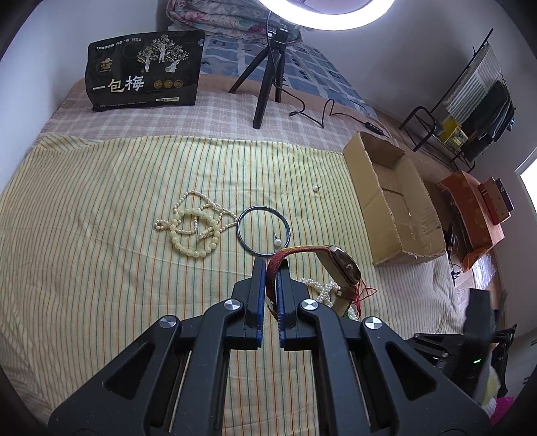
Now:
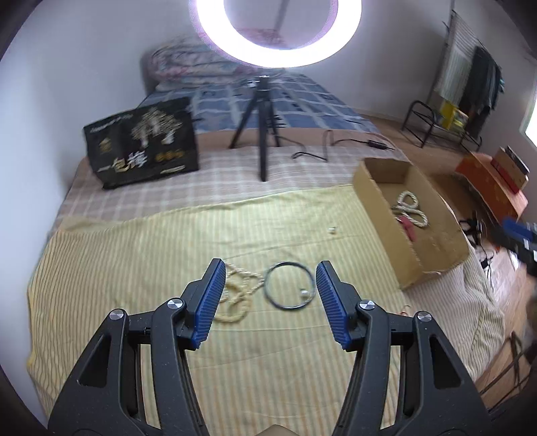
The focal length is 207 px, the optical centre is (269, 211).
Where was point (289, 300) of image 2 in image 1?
[260, 245]
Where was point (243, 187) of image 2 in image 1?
[234, 128]
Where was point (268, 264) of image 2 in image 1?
[245, 205]
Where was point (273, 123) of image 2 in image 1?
[278, 79]
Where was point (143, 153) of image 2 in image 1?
[141, 78]
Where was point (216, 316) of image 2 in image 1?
[181, 248]
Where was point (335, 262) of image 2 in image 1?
[312, 219]
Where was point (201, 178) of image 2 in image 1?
[194, 112]
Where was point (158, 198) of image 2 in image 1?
[146, 123]
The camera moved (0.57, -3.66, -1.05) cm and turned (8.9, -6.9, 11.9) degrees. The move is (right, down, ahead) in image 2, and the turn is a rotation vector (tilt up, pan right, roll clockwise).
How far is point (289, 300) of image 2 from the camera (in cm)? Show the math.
In image 1: (260, 245)
Lens distortion: too large to triangulate
Depth ≈ 24.7 cm
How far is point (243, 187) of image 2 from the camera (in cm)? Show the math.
In image 1: (234, 128)
Lens distortion: too large to triangulate
Depth ≈ 37.8 cm
